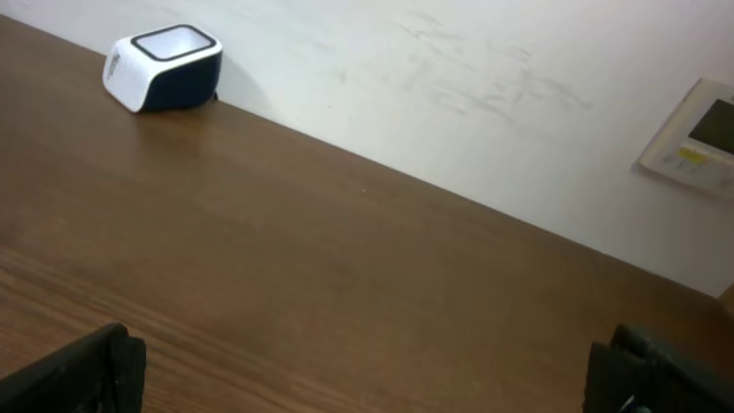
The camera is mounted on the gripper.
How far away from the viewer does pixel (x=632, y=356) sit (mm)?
Approximately 85 millimetres
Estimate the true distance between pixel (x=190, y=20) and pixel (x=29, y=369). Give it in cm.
Approximately 60.7 centimetres
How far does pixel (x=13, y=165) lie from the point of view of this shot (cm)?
Approximately 34.5 centimetres
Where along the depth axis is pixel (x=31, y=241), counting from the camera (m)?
Approximately 0.291 metres
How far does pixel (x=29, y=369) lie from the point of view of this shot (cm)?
Approximately 6.6 centimetres
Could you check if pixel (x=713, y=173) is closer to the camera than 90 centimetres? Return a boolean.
True
